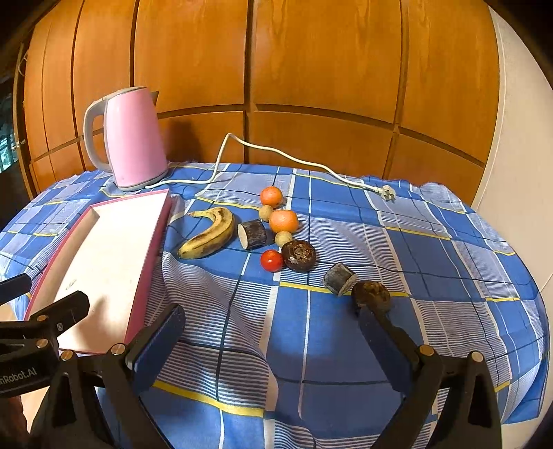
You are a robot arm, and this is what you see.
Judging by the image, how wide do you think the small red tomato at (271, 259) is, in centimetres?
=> Just about 2.6 centimetres.
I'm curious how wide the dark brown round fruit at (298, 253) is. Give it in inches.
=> That'd be about 1.5 inches.
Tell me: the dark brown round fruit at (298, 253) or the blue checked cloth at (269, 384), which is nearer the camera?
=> The blue checked cloth is in front.
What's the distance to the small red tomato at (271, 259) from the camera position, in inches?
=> 9.4 inches, roughly.
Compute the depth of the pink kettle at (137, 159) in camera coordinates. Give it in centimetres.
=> It's 37.8 centimetres away.
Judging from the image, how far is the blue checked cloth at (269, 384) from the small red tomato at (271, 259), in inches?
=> I'd say 5.5 inches.
